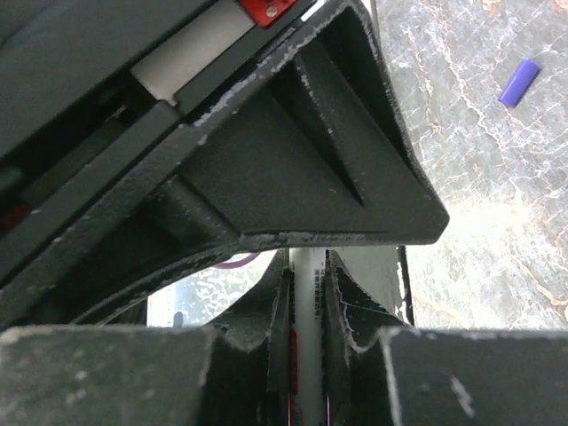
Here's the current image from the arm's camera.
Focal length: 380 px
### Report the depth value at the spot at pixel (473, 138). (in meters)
0.280 m.

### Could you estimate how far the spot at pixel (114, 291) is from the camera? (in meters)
0.077 m.

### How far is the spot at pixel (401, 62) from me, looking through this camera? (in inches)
13.6 in.

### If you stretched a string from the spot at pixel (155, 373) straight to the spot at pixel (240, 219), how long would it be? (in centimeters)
6.1 cm.

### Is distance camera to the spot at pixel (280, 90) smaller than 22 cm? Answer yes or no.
Yes.

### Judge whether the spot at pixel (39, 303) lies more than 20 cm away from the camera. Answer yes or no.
No.

